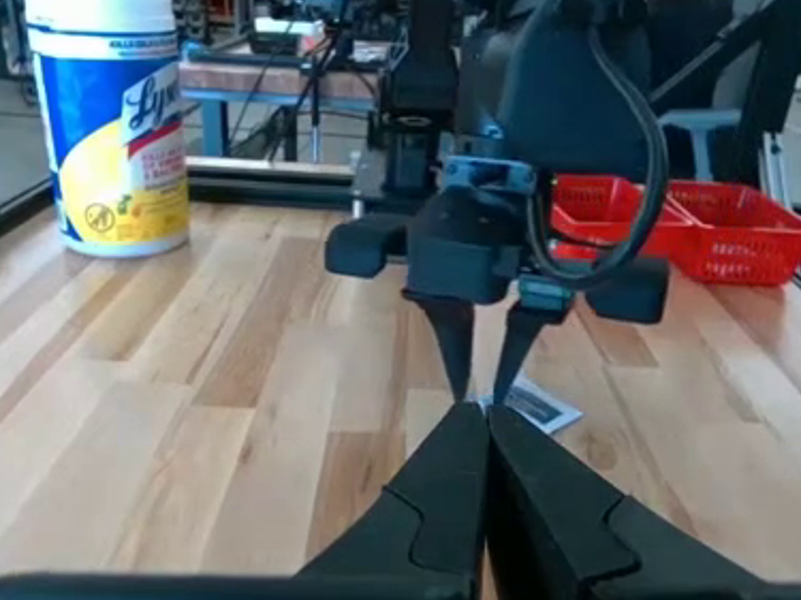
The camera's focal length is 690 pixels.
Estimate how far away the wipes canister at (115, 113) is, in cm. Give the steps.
True size ≈ 10.3 cm
Edge pixels: (43, 120), (179, 108)
Size in pixels = √((179 − 43)² + (120 − 108)²) = 137 px
Depth = focal length × true size / size in pixels = 690 × 10.3 / 137 = 51.9 cm
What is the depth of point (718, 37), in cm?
70.5
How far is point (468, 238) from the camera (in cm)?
30.9
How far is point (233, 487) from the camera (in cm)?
34.5
